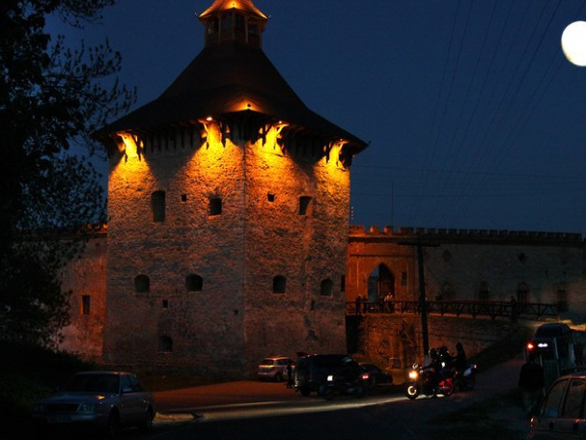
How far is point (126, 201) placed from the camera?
1583 inches

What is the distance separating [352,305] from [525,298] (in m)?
11.5

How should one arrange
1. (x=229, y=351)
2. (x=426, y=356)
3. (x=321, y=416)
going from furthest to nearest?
(x=229, y=351), (x=426, y=356), (x=321, y=416)

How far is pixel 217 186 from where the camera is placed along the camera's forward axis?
3724 centimetres

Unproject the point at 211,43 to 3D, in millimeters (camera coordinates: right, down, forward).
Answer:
(-4142, -8998, 43468)

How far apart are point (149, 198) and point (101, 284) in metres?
6.93

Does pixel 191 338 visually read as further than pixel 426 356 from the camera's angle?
Yes

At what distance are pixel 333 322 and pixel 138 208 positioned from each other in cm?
1047

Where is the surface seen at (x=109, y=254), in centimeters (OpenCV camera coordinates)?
(-868, 162, 4055)

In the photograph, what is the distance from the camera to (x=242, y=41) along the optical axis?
142 feet

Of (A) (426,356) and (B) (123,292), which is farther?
(B) (123,292)

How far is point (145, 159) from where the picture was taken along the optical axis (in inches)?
1565

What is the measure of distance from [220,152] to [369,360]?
1320cm

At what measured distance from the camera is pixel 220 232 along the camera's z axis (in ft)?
121

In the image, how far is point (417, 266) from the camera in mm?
47553

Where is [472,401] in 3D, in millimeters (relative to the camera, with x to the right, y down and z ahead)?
(4243, 4300, 20141)

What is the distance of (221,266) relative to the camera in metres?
36.8

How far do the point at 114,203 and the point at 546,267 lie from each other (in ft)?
84.5

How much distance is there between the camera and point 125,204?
40214 mm

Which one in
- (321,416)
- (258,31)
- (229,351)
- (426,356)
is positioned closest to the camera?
(321,416)

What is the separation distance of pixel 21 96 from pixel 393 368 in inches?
1331

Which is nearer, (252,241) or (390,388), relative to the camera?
(390,388)

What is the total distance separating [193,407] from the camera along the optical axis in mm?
23746
